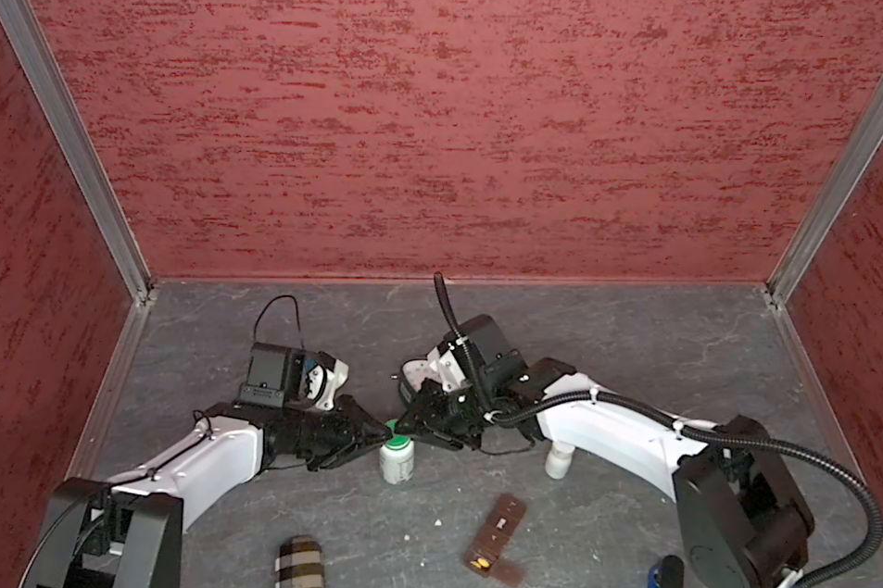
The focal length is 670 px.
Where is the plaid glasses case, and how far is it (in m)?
(301, 560), 0.879 m
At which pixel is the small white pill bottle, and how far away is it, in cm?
(558, 459), 95.9 cm
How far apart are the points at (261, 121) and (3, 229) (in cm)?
38.2
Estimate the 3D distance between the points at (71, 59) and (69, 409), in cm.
51.9
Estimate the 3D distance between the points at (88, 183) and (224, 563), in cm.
63.9
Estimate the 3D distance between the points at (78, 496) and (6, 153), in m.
0.63
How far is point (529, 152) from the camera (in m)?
1.04
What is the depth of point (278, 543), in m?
0.92
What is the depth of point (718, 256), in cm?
122.5
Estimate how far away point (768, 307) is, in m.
1.22
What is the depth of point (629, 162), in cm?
106.3
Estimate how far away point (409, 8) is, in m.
0.87
